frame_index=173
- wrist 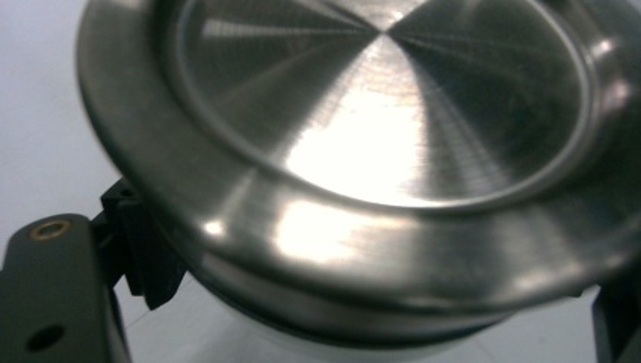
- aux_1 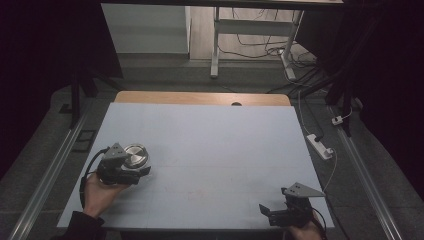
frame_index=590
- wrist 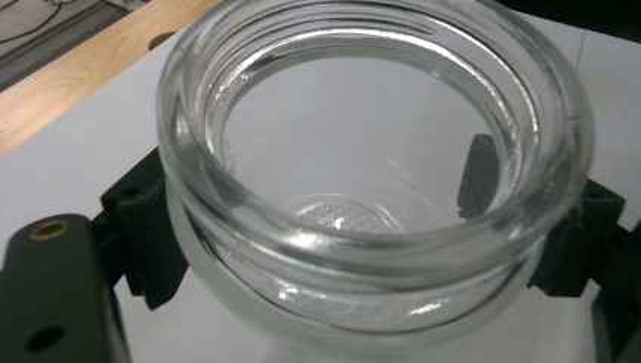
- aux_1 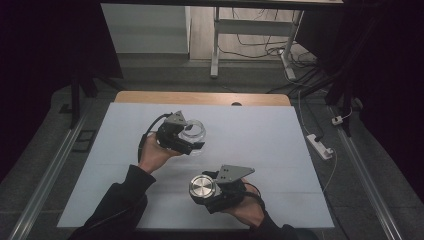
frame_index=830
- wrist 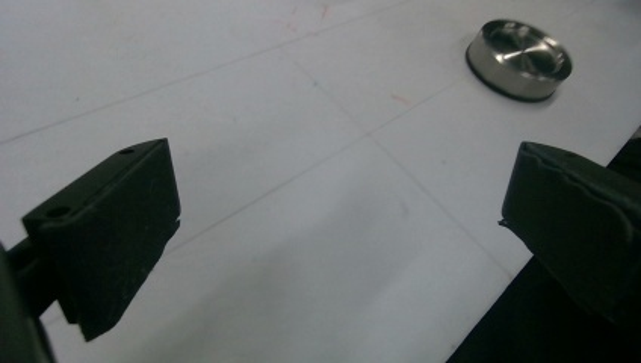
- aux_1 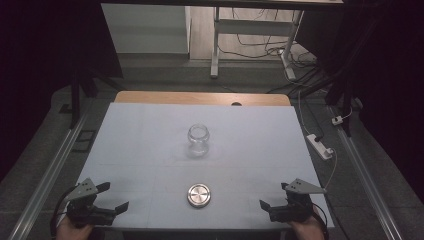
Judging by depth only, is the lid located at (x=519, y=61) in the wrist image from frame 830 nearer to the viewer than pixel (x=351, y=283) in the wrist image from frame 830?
no
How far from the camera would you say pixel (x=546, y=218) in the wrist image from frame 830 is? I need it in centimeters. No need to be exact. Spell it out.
seven centimetres
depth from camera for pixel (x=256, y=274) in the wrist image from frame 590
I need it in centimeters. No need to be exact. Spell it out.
seven centimetres
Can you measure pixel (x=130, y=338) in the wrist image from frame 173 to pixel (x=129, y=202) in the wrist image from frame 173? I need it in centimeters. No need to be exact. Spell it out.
eleven centimetres
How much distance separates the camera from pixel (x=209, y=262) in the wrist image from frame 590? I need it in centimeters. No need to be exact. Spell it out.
seven centimetres
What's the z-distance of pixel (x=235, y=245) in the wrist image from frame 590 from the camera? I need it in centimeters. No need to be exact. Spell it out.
seven centimetres
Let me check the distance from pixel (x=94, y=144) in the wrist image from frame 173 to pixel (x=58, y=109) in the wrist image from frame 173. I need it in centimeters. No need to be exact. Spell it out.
four centimetres
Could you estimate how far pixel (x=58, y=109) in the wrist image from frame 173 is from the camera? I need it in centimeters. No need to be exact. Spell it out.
twenty-one centimetres
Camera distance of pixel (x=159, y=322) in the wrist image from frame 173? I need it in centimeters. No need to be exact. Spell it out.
fifteen centimetres
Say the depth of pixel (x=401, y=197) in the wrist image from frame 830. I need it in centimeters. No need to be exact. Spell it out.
eighteen centimetres
